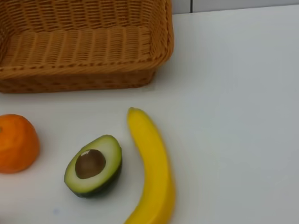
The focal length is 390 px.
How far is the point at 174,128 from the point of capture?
50.3 cm

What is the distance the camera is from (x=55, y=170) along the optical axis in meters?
0.471

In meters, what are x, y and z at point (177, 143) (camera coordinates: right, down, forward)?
(0.035, 0.040, 0.486)

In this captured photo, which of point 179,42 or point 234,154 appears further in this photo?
point 179,42

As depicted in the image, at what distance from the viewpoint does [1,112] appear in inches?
21.57

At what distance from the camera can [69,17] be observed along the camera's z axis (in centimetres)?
64.0

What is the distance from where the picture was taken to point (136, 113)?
1.579 ft

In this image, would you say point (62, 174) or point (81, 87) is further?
point (81, 87)

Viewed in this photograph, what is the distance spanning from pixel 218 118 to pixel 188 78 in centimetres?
8.8

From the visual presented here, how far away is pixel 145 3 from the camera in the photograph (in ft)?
2.046

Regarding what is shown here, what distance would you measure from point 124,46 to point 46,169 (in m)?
0.238

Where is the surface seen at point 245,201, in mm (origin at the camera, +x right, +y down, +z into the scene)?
(104, 97, 424)

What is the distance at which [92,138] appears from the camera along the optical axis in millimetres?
501

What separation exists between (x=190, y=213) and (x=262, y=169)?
3.96 inches

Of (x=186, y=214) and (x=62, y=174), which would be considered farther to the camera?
(x=62, y=174)

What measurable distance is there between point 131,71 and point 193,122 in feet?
0.344

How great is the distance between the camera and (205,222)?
41.1cm
